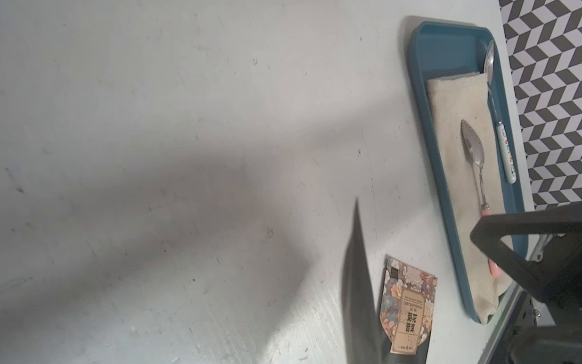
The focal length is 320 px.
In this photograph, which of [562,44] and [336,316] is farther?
[562,44]

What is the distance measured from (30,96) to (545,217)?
0.737 feet

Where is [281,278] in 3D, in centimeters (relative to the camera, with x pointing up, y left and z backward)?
(-5.6, 0.4, -19.2)

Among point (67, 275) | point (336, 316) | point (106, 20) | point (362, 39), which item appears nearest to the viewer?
point (67, 275)

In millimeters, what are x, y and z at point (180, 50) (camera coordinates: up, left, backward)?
(59, 50, -180)

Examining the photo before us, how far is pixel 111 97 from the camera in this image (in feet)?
0.525

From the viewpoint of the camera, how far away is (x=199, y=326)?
164 millimetres

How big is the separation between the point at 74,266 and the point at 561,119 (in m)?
0.656

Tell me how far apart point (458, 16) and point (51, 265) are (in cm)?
44.8

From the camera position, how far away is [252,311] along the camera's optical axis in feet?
0.587

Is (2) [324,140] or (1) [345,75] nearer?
(2) [324,140]

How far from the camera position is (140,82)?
167 millimetres

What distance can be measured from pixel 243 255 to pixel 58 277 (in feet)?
0.241

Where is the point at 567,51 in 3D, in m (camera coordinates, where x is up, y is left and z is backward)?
(0.201, -0.441, -0.439)

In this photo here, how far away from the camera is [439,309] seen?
0.934 ft

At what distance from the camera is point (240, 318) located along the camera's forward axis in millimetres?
175

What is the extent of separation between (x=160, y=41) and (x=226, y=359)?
0.150m

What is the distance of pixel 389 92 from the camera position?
0.911ft

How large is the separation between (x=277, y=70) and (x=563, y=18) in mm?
514

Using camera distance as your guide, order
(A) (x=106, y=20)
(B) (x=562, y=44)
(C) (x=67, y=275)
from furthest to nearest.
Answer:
(B) (x=562, y=44) > (A) (x=106, y=20) > (C) (x=67, y=275)

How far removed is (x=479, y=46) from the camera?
0.392 metres

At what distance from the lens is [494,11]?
464mm

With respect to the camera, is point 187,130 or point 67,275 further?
point 187,130
